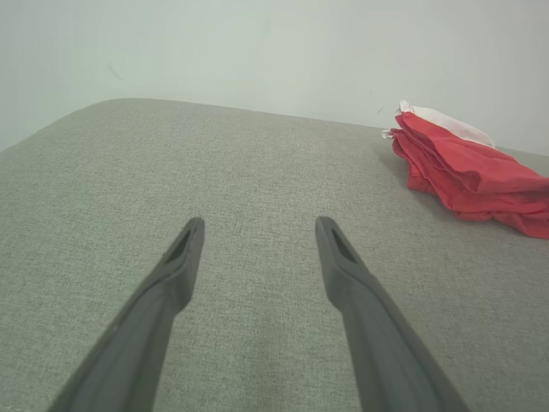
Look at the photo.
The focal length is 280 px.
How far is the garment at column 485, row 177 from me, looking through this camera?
23.9 centimetres
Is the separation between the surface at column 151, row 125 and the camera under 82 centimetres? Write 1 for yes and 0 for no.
1
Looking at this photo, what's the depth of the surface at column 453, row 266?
23.5 centimetres
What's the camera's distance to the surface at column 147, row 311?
6.6 centimetres
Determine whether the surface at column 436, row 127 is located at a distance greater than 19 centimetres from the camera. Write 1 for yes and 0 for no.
1
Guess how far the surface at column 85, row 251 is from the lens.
20.3 centimetres
